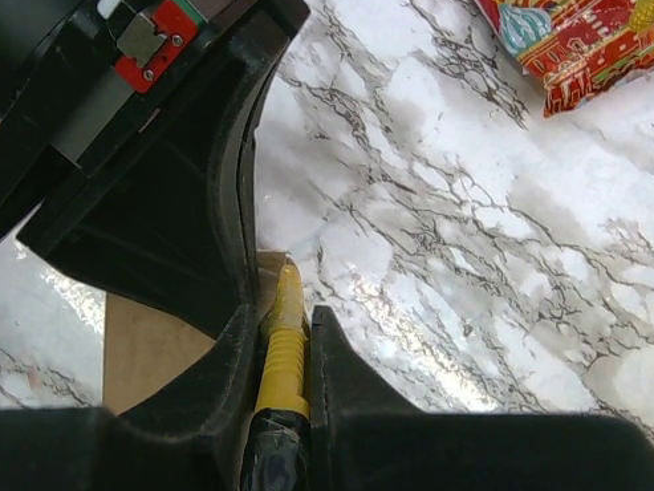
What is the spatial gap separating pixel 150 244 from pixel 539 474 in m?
0.15

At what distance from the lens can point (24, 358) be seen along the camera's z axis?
10.27 inches

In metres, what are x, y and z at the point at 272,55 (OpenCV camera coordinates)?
(-0.012, -0.042, 0.115)

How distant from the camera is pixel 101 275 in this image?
16.6 centimetres

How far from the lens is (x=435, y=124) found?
29.0 centimetres

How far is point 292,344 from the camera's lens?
0.378ft

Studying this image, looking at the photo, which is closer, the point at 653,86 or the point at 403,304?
the point at 403,304

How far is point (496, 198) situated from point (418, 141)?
5.4cm

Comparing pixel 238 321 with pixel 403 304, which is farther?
pixel 403 304

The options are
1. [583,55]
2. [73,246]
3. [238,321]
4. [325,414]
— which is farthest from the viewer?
[583,55]

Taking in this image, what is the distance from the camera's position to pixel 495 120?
0.29m

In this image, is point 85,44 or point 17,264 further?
point 17,264

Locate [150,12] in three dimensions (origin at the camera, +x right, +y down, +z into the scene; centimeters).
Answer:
(-3.3, -4.4, 9.7)

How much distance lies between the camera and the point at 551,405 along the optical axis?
29.5 cm

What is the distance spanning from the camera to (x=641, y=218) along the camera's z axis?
30.4cm

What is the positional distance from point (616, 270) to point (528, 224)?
59mm

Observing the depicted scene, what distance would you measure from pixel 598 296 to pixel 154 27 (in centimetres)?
28.5

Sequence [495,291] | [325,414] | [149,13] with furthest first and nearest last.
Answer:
[495,291] > [149,13] > [325,414]

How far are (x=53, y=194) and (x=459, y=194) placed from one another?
21.1 centimetres

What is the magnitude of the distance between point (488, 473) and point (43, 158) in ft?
0.48

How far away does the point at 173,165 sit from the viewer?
0.464ft

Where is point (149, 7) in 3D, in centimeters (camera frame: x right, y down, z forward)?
(-3.4, -4.5, 9.8)

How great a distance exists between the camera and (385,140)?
0.938 ft
